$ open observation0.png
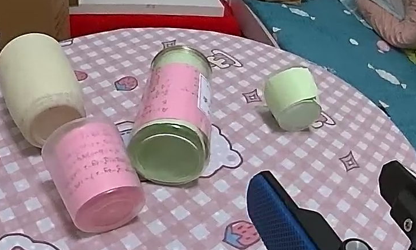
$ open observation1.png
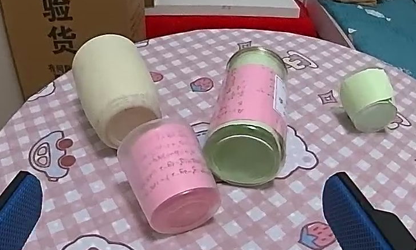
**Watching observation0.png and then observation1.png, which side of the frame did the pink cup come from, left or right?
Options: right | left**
left

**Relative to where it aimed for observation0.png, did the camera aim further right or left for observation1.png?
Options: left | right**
left

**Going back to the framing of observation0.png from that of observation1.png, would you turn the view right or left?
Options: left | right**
right

